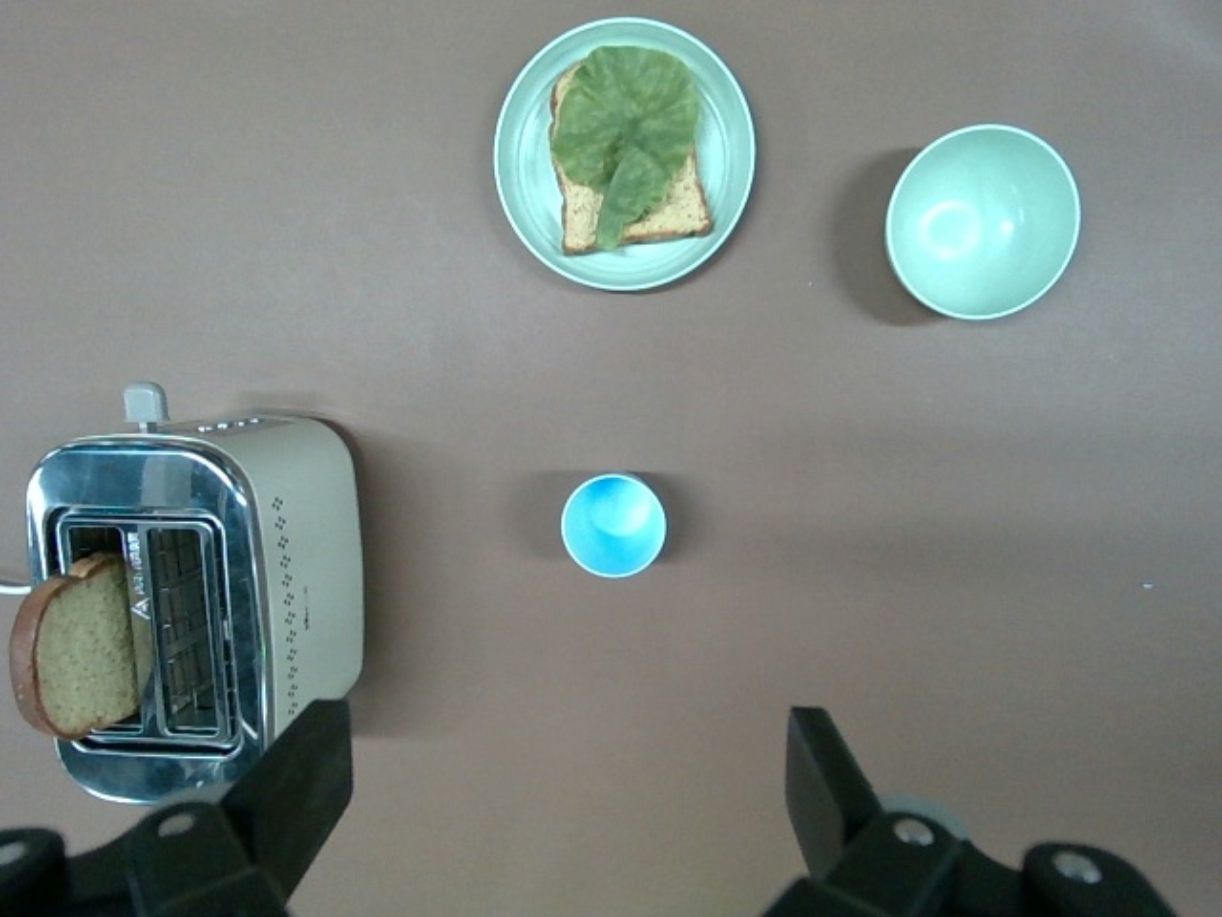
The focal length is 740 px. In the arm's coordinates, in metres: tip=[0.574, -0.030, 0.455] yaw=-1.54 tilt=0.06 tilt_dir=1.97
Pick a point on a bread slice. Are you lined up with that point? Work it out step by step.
Bread slice: pixel (83, 644)
Spot straight below the gripper: (636, 483)
Error right in the picture ≈ -0.338 m
Error up in the picture ≈ -0.075 m
Picture right, in the arm's axes = (cos(yaw), sin(yaw)) = (cos(-1.54), sin(-1.54)) = (0.031, -1.000)
Picture up, in the arm's axes = (-sin(yaw), cos(yaw)) = (1.000, 0.031)
Move = error right × picture right + error up × picture up = -0.338 × (0.031, -1.000) + (-0.075) × (1.000, 0.031) = (-0.085, 0.336) m
Goal = tip + move = (0.574, -0.030) + (-0.085, 0.336) = (0.489, 0.306) m
Length of the move = √((-0.085)² + 0.336²) = 0.347 m
Lined up (within 0.02 m)? 0.347 ≥ 0.02, so no
